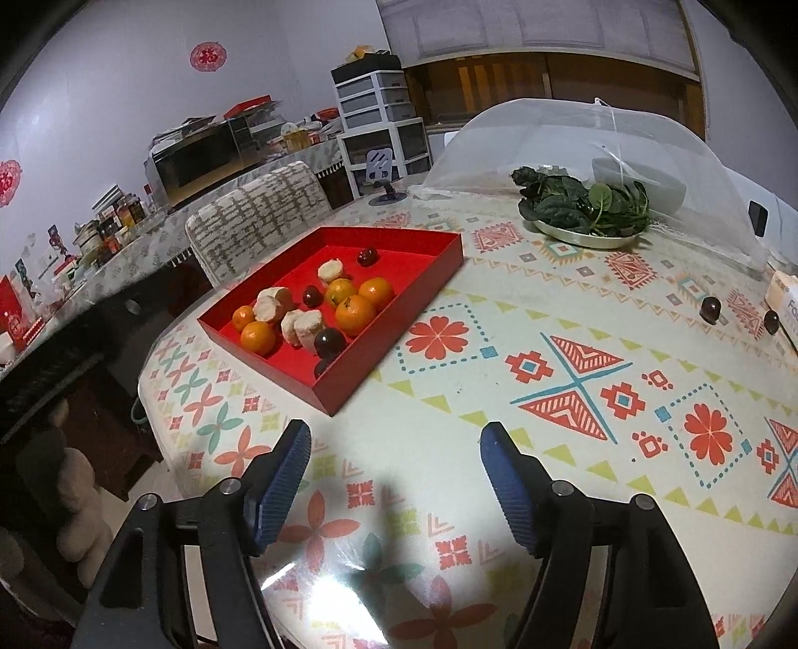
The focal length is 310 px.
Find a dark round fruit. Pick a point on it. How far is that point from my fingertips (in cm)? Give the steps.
Where the fingertips would meet: pixel (397, 429), depth: about 12.9 cm
Dark round fruit: pixel (328, 343), depth: about 24.3 cm
Forward = object depth - fingertip depth = 24.3 - 12.9 = 11.4 cm
Right of the fingertips: about -5.4 cm
Down from the fingertips: about -3.8 cm
Straight-line distance = sqrt(forward^2 + right^2 + down^2) = sqrt(11.4^2 + (-5.4)^2 + (-3.8)^2) = 13.2 cm
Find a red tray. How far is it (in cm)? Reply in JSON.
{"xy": [417, 260], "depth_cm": 35.8}
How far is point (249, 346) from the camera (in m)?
0.271
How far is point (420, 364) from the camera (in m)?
0.240
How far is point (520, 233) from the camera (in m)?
0.371
